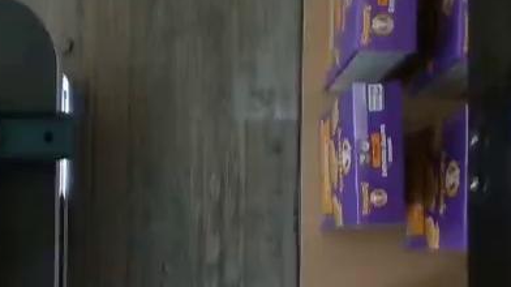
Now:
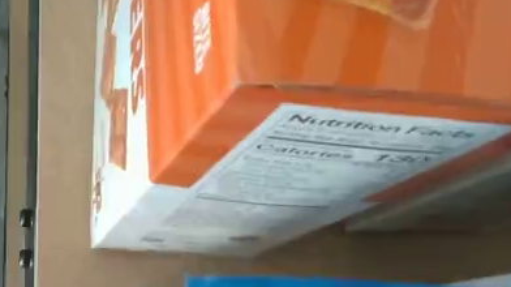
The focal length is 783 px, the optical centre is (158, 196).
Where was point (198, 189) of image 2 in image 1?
out of view
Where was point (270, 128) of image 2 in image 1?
out of view
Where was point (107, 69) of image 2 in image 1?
out of view
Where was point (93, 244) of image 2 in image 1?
out of view
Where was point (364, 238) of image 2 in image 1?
out of view
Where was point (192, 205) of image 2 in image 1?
out of view
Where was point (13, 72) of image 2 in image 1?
out of view
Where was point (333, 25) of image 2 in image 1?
out of view
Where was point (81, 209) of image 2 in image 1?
out of view
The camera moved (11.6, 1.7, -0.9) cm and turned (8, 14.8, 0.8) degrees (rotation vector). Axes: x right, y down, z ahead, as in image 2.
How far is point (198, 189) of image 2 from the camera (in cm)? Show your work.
Match in image 1: out of view, so can't triangulate
Depth ≈ 21.8 cm
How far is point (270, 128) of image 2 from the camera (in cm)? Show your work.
Match in image 1: out of view, so can't triangulate
Depth ≈ 16.2 cm
